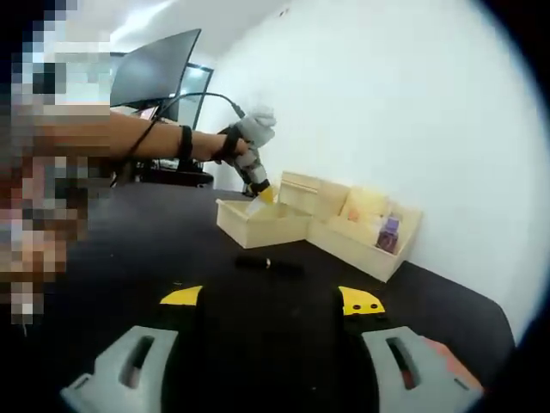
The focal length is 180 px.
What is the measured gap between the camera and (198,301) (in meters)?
0.087

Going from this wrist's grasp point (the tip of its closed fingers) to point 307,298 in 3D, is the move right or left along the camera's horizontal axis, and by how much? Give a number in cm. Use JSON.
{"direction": "right", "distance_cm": 3.1}

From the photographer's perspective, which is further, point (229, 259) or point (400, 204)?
point (400, 204)

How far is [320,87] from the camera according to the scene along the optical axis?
63.3 centimetres

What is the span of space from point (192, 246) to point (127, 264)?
11.8cm

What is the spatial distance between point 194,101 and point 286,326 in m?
2.784

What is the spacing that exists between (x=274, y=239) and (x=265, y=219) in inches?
2.02

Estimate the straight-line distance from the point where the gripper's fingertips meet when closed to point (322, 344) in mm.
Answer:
82

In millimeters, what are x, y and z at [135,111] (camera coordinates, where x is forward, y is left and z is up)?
(681, 759, 518)

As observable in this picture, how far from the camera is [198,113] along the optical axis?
2206 millimetres

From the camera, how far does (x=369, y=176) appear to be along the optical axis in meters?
0.495

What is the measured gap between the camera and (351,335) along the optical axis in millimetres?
60

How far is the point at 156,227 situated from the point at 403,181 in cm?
60.5

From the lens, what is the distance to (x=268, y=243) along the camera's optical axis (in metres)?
0.345

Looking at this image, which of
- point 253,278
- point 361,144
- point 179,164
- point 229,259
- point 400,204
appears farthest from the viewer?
point 179,164

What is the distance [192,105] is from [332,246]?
2.651 meters

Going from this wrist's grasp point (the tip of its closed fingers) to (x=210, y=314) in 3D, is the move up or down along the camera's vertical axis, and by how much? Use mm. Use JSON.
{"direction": "down", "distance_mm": 48}

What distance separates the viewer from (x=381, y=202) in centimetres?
39.0

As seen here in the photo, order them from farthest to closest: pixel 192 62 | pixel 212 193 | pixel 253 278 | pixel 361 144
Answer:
pixel 192 62 → pixel 212 193 → pixel 361 144 → pixel 253 278

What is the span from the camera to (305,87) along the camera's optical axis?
2.301 feet

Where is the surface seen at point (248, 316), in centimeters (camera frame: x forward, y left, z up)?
(15.5, 2.4, -10.9)

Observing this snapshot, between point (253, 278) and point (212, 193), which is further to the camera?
point (212, 193)

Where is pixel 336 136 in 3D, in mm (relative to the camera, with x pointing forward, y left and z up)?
(588, -225, 246)

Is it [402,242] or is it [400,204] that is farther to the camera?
[400,204]

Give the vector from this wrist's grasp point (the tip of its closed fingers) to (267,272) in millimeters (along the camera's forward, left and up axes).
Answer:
(122, 19, -41)

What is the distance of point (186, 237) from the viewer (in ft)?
0.955

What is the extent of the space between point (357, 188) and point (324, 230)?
6.98 inches
